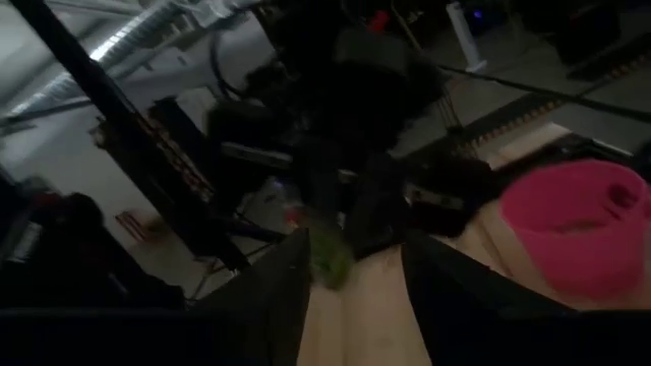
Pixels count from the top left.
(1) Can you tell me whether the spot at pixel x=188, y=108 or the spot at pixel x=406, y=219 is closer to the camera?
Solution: Should be the spot at pixel x=406, y=219.
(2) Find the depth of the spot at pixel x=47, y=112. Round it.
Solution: I'd estimate 418 centimeters.
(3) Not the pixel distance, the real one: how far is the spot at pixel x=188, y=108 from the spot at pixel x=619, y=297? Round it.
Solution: Somewhere around 450 centimeters.
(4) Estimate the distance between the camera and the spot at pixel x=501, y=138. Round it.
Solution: The depth is 251 centimeters.
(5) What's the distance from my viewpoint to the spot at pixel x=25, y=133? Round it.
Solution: It's roughly 425 centimeters from the lens.
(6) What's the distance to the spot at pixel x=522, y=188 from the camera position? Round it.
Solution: Depth: 46 centimeters.
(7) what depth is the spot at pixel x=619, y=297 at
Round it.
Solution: Depth: 38 centimeters.
